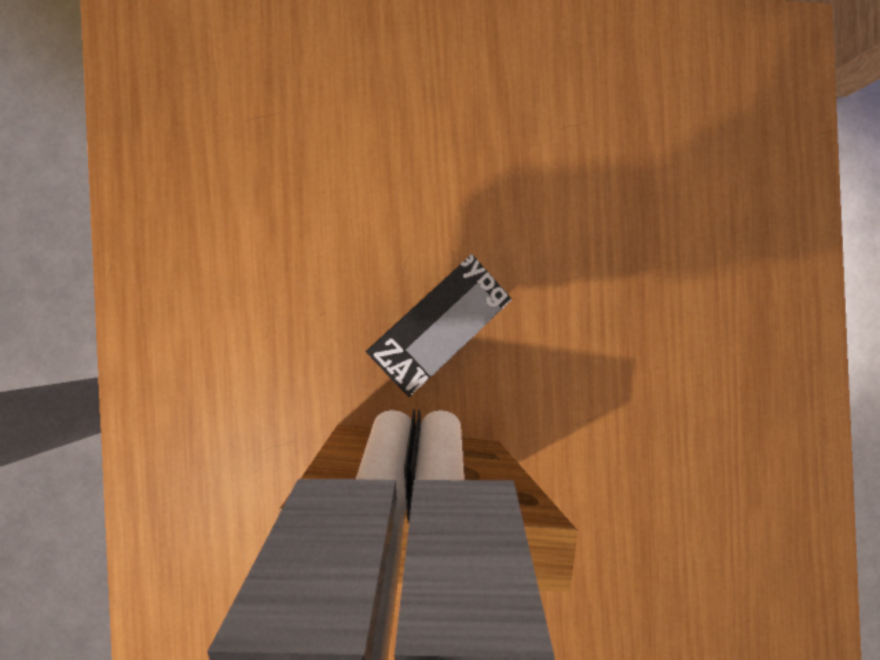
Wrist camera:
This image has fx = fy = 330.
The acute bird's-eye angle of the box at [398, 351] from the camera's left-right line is 43 deg.
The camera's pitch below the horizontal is 83 deg.
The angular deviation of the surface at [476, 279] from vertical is 90 deg.
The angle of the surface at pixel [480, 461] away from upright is 4 deg.
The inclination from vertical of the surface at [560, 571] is 90 deg.
